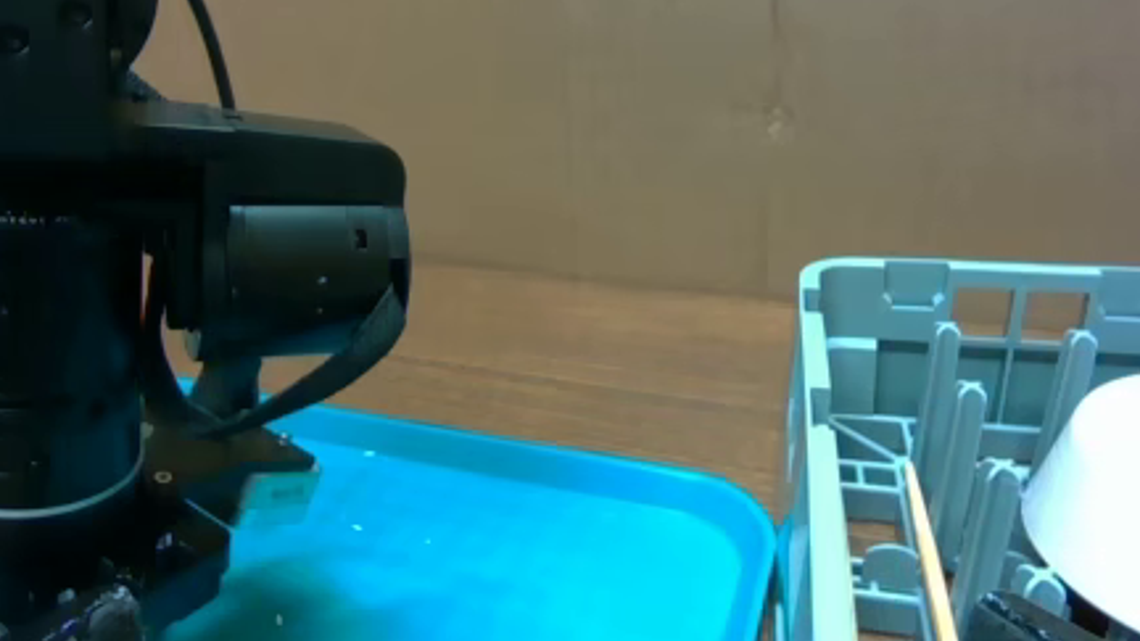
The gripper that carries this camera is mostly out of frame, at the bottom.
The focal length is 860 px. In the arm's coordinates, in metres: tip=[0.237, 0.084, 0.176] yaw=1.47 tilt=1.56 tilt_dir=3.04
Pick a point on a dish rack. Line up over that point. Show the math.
Dish rack: at (953, 354)
Going straight down, the gripper lands: below the image
Gap right in the image ~ 0.179 m
Gap up in the image ~ 0.275 m
Image right, in the arm's axes = (cos(yaw), sin(yaw)) = (cos(1.47), sin(1.47)) = (0.101, 0.995)
Image up, in the arm's axes = (-sin(yaw), cos(yaw)) = (-0.995, 0.101)
Move = gap right * image right + gap up * image up = 0.179 * (0.101, 0.995) + 0.275 * (-0.995, 0.101) = (-0.256, 0.206) m
New position = tip + move = (0.237, 0.084) + (-0.256, 0.206) = (-0.019, 0.290) m
Length of the move = sqrt((-0.256)**2 + 0.206**2) = 0.329 m
Lined up to begin with (within 0.02 m)? 0.329 >= 0.02, so no
